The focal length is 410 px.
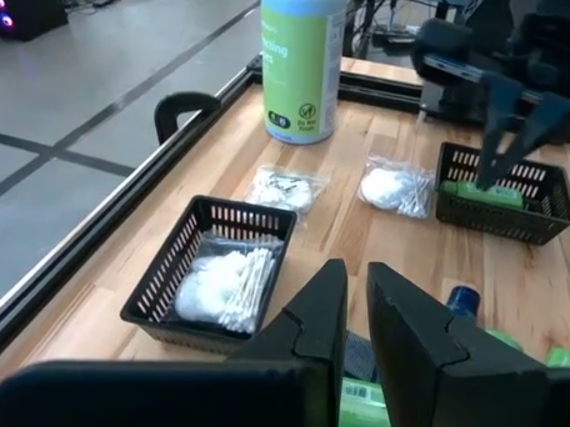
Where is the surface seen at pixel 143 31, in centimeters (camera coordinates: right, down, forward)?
(-115.9, -149.7, 343.1)

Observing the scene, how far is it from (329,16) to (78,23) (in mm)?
3805

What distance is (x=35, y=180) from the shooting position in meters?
1.962

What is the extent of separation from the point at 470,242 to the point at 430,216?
2.30 inches

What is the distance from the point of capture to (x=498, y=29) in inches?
21.18

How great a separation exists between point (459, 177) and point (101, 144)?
2067 millimetres

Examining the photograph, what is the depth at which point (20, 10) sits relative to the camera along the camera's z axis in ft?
10.321

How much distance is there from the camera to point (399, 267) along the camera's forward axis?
43.6 centimetres

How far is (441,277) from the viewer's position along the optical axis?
42.5 cm

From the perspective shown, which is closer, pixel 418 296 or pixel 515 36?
pixel 418 296

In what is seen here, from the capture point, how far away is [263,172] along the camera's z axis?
546 millimetres

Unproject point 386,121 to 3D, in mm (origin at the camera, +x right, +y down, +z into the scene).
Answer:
(171, -153, 664)

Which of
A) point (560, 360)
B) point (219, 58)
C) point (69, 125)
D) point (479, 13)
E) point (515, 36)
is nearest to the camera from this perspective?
point (515, 36)

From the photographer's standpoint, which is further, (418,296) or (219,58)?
(219,58)

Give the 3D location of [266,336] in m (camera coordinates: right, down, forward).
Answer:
(-0.003, 0.020, 0.065)

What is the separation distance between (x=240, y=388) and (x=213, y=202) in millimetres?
408

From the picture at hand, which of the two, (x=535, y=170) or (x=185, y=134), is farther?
(x=185, y=134)

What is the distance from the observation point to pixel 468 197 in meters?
0.480

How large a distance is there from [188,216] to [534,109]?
0.322m

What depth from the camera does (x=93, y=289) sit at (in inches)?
16.49

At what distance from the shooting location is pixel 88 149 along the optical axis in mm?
2161

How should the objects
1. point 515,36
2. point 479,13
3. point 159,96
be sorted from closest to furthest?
point 515,36, point 479,13, point 159,96

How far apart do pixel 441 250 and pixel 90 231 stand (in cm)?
39.3
